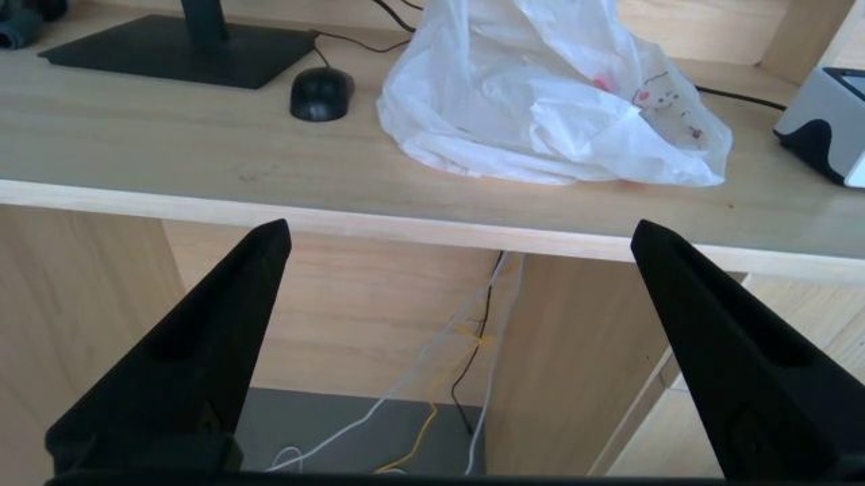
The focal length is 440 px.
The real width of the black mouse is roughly 2.0 inches.
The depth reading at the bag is 9.6 inches.
